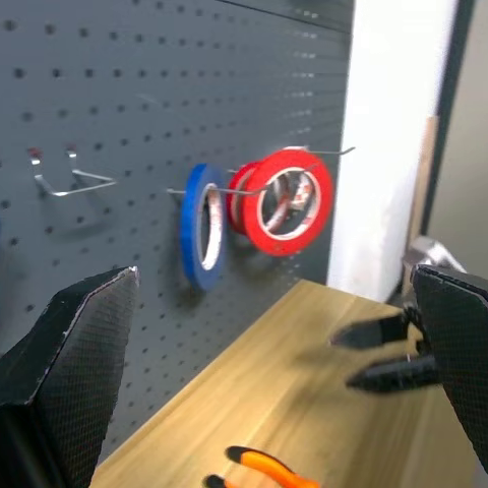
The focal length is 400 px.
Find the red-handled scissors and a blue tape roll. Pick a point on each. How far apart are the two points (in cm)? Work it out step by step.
Red-handled scissors: pixel (251, 458), depth ≈ 36.2 cm
Blue tape roll: pixel (201, 264), depth ≈ 35.5 cm
Offset across the image ≈ 18.3 cm
Depth offset = 36.2 - 35.5 = 0.7 cm
Total distance = √(offset across the image² + depth offset²) = √(18.3² + 0.7²) = 18.3 cm
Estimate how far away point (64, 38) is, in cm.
23.9
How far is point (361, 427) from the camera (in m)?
0.421
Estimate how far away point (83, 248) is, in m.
0.287
